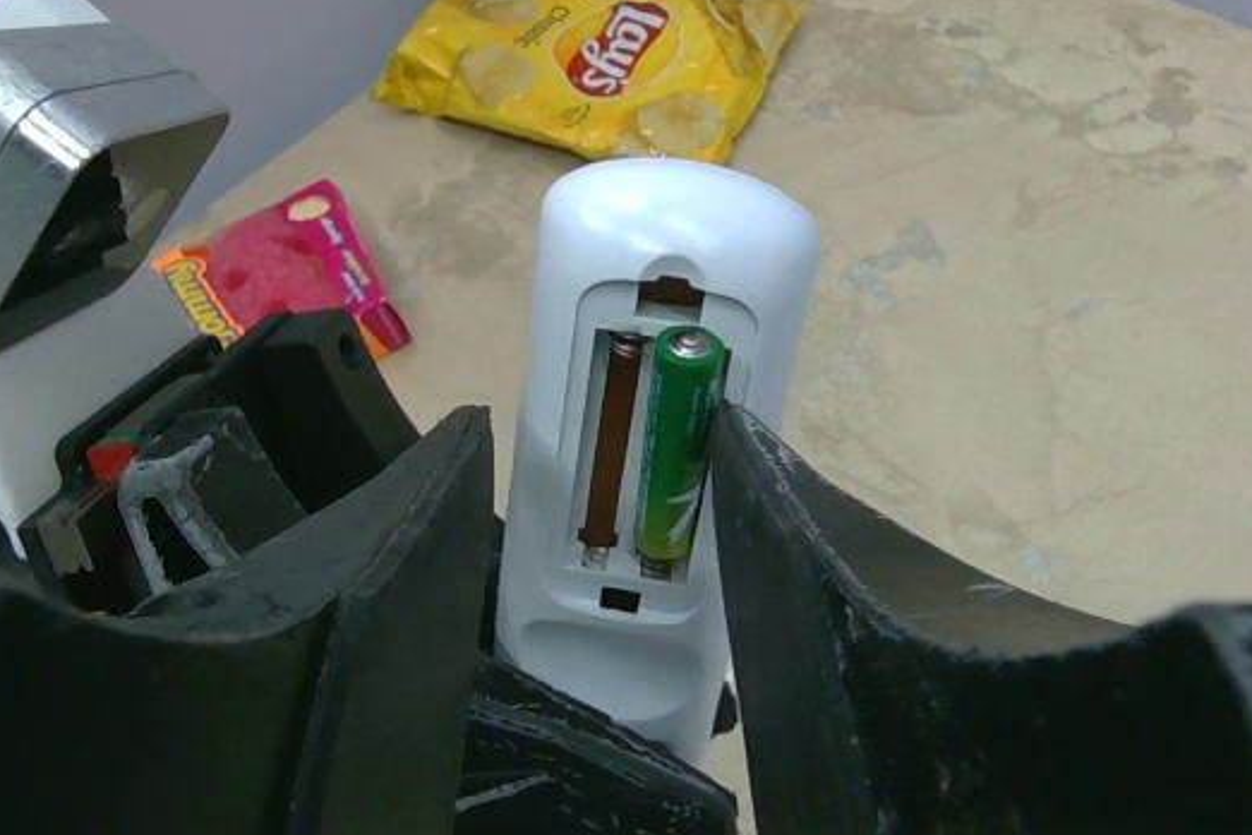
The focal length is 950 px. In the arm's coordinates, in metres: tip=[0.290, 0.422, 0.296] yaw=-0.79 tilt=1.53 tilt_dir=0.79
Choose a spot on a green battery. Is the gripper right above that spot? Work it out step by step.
Green battery: pixel (689, 356)
Where the gripper would land: (601, 429)
Gap right in the image ≈ 0.016 m
Gap up in the image ≈ 0.003 m
Image right, in the arm's axes = (cos(yaw), sin(yaw)) = (cos(-0.79), sin(-0.79)) = (0.704, -0.710)
Image up, in the arm's axes = (-sin(yaw), cos(yaw)) = (0.710, 0.704)
Move = gap right × image right + gap up × image up = 0.016 × (0.704, -0.710) + 0.003 × (0.710, 0.704) = (0.013, -0.009) m
New position = tip + move = (0.290, 0.422) + (0.013, -0.009) = (0.303, 0.413) m
Length of the move = √(0.013² + (-0.009)²) = 0.016 m
Lined up (within 0.02 m)? 0.016 < 0.02, so yes
